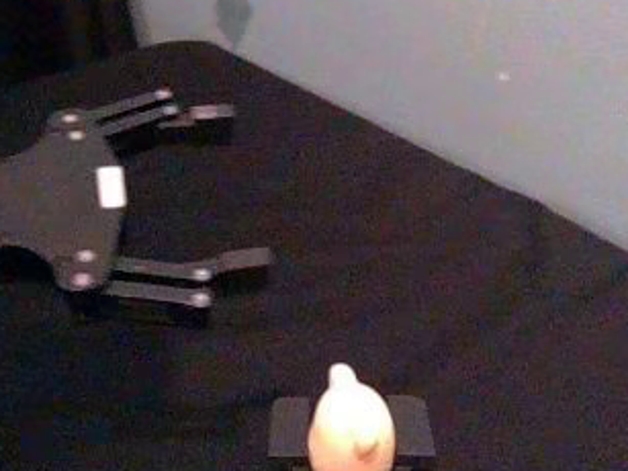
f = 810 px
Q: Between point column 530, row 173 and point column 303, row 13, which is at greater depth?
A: Point column 303, row 13.
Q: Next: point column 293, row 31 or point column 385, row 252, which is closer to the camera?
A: Point column 385, row 252.
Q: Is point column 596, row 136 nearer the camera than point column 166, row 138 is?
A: No.
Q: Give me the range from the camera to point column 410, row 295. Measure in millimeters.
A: About 452 mm.
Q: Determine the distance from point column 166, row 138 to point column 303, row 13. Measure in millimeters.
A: About 346 mm.
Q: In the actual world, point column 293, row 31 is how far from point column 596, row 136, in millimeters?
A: About 304 mm.
